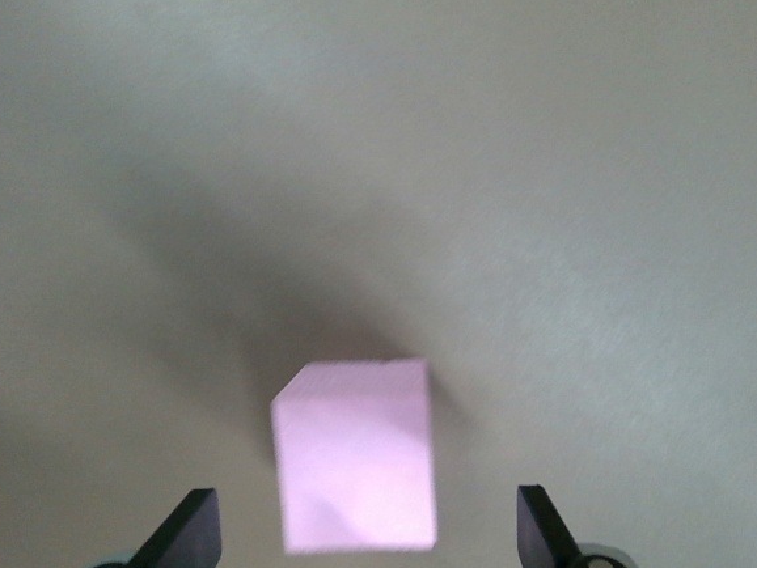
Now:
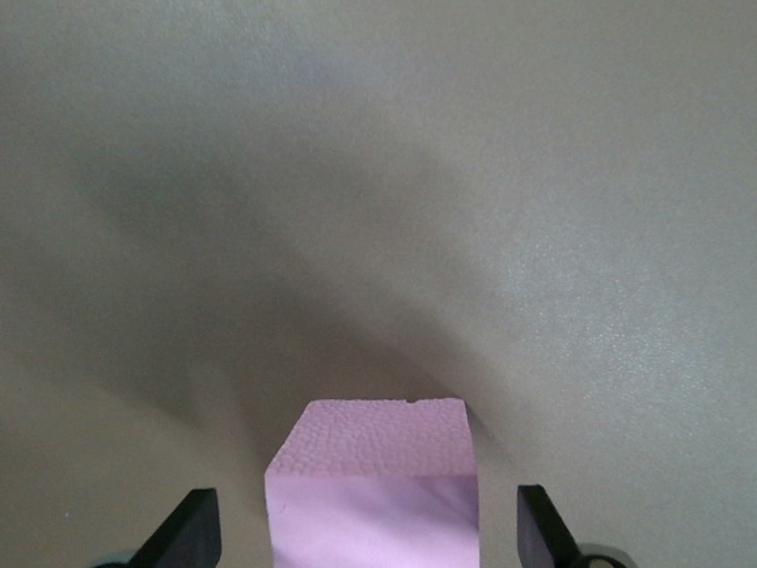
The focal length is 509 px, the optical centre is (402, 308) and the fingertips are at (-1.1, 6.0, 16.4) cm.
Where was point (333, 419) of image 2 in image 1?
[322, 376]
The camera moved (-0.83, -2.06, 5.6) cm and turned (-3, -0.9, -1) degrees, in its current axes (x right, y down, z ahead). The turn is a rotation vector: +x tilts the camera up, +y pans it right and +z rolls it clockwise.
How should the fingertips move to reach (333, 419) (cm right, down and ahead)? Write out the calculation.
Same point in image 1: (322, 376)
Lens distortion: small
With the camera's turn undone = (322, 376) rotated by (3, 0.9, 1) degrees = (330, 348)
Disparity in y = 348 - 419 = -71 px
Pixels from centre = 348 - 308 = 40 px
Depth = (focal length × move down - pixels from centre × move ahead) / disparity = (509 × (-2.06) - 40 × 5.6) / (-71) = (-1048.54 - 224) / (-71) = -1272.54 / (-71) = 17.9 cm
Right of the camera = (x - centre x) × depth / focal length = (333 - 402) × 17.9 / 509 = -2.4 cm
Down from the camera = (y - centre y) × depth / focal length = (419 - 308) × 17.9 / 509 = 3.9 cm
Offset = (right, down, depth) - fingertips = (-2.4, 3.9, 17.9) - (-1.1, 6.0, 16.4) = (-1.3, -2.1, 1.5) cm
Would closing now pinch that exact spot? no
